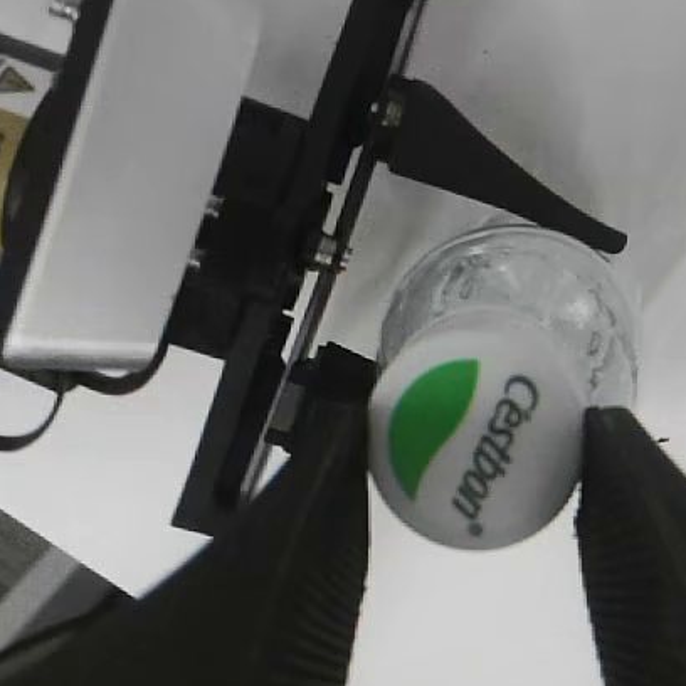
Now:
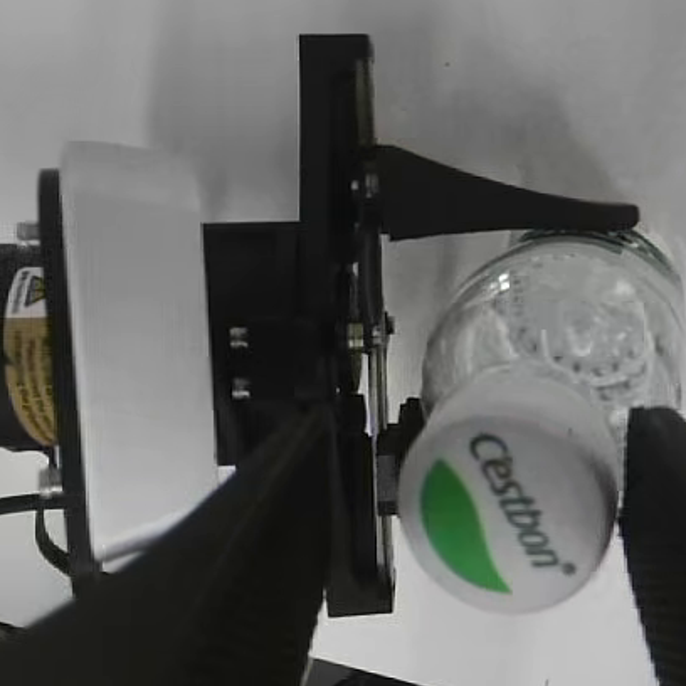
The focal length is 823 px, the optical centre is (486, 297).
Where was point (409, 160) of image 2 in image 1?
[438, 106]
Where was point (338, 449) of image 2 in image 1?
[258, 360]
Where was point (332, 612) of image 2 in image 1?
[173, 520]
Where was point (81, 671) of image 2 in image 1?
on the gripper
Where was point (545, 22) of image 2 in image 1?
[588, 43]
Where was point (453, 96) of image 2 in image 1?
[476, 76]
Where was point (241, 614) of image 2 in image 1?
on the gripper
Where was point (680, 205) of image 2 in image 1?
[645, 260]
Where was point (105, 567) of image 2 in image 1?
[9, 370]
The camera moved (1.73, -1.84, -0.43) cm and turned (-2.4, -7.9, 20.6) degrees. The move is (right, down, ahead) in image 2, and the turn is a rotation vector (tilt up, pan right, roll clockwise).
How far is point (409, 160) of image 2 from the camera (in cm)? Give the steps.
Same point in image 1: (438, 106)
Lens distortion: small
With the camera's turn undone = (438, 106) rotated by (2.4, 7.9, -20.6) degrees = (478, 80)
Shift in y = 80 - 160 = -80 px
Pixels from centre = 80 - 297 = -217 px
Depth = (focal length × move down - pixels from centre × move ahead) / shift = (823 × (-1.84) - (-217) × (-0.43)) / (-80) = (-1514.32 - 93.31) / (-80) = -1607.63 / (-80) = 20.1 cm
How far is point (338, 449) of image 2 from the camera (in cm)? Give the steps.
Same point in image 1: (258, 360)
Lens distortion: small
With the camera's turn undone = (258, 360) rotated by (2.4, 7.9, -20.6) degrees = (404, 379)
Shift in y = 379 - 449 = -70 px
Pixels from centre = 379 - 297 = 82 px
Depth = (focal length × move down - pixels from centre × move ahead) / shift = (823 × (-1.84) - 82 × (-0.43)) / (-70) = (-1514.32 - (-35.26)) / (-70) = -1479.06 / (-70) = 21.1 cm
